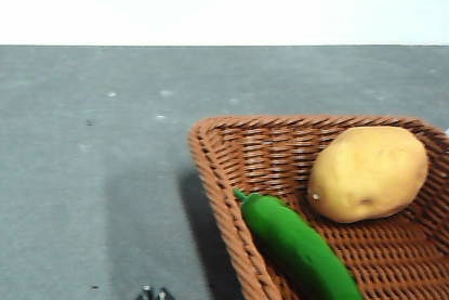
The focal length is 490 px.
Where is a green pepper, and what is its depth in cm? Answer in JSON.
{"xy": [296, 250], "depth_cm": 28.0}
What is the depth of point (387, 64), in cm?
69.9
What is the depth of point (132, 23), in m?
0.697
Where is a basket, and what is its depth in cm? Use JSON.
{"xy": [420, 263], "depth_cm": 31.5}
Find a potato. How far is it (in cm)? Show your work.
Position in the image: (369, 172)
Edges: (311, 176), (426, 171)
Span in the image = sqrt((426 - 311)^2 + (176 - 171)^2) = 115 px
Actual span ≈ 7.7 cm
Distance from the camera = focal length * actual span / span in the image = 490 * 7.7 / 115 = 32.8 cm
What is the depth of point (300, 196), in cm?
37.9
